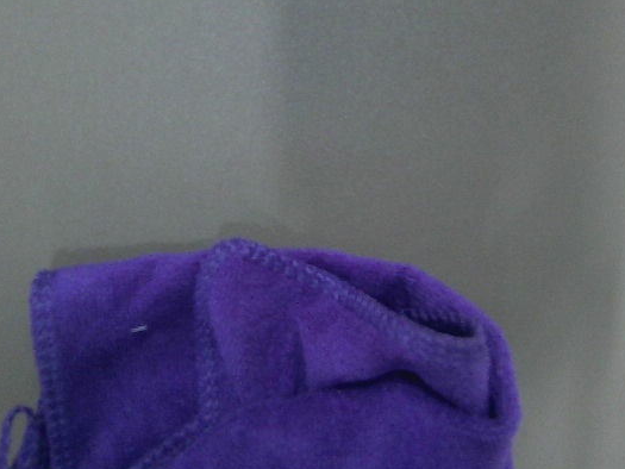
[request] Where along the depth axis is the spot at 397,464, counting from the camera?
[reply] 13.9 centimetres, roughly.
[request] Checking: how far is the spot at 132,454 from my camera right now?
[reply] Somewhere near 16.0 centimetres.
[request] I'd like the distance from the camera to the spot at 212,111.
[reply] Roughly 16.3 centimetres from the viewpoint.
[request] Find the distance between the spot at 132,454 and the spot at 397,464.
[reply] Somewhere around 7.7 centimetres.
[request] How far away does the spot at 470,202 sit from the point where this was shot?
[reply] Close to 16.7 centimetres.
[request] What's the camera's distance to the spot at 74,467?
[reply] I'd say 16.0 centimetres.
